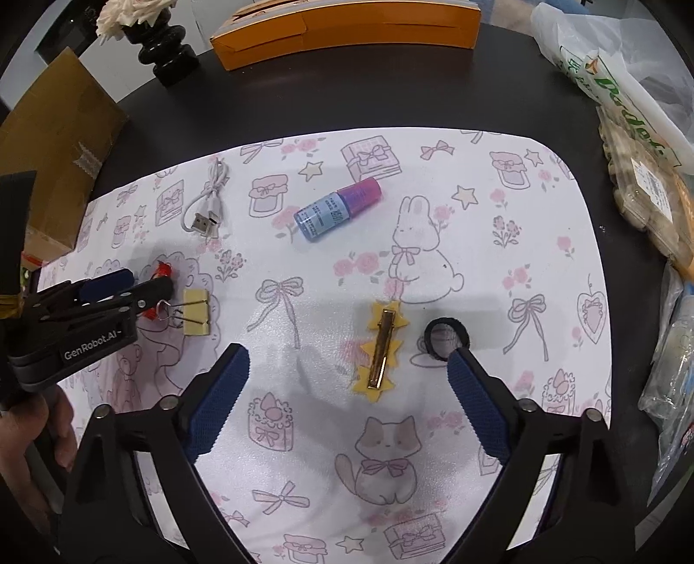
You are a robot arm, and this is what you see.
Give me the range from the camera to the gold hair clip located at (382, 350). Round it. 6 in
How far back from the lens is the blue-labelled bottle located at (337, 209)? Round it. 6 in
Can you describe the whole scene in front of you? A white mat printed with pink bows, cakes and animals lies on a dark table, with a few small items spread over it, including a coiled cable, a small bottle, a binder clip, a yellow star-edged clip and a black ring. Black gripper jaws with blue pads reach in from the bottom, and another gripper, held by a hand, comes in from the left. Cardboard boxes, plastic packaging and a black vase with pale flowers stand around the mat.
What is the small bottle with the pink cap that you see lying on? It is lying on the white patterned mat.
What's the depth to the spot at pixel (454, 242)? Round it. 6 in
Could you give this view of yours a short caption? Grippers over small items on a patterned mat
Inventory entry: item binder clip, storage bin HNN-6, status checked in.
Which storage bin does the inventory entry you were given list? Bin HNN-6
